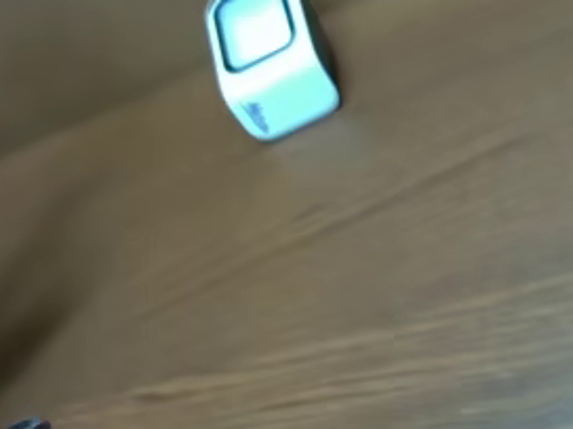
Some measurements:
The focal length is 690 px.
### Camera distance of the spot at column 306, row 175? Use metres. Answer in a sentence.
Along the camera's viewing axis, the spot at column 306, row 175 is 0.568 metres out.

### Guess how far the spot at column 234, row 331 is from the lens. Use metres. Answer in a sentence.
The spot at column 234, row 331 lies at roughly 0.512 metres from the camera.

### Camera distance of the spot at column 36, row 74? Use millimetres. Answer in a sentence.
The camera is separated from the spot at column 36, row 74 by 813 millimetres.

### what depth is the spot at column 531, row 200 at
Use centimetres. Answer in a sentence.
The spot at column 531, row 200 is at a depth of 42.7 centimetres.

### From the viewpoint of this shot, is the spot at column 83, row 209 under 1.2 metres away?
Yes.

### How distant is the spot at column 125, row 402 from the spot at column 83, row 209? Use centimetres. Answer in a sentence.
A string stretched from the spot at column 83, row 209 to the spot at column 125, row 402 would measure 26.2 centimetres.

